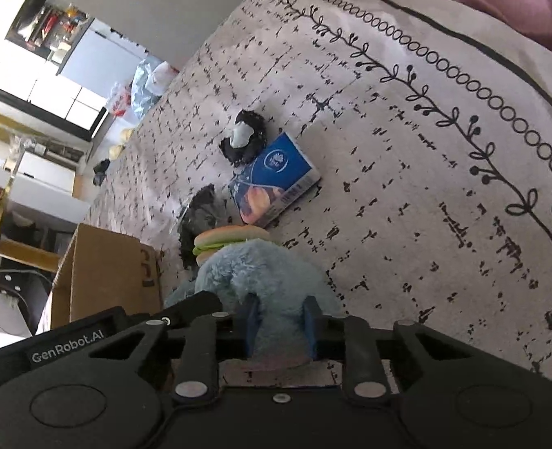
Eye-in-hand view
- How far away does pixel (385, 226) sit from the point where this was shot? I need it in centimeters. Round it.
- 17 cm.
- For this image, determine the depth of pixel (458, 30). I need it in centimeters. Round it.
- 16 cm.
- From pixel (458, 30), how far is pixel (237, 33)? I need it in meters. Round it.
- 0.31 m.
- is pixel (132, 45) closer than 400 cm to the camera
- Yes.
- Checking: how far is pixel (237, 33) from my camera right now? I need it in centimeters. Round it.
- 37 cm.
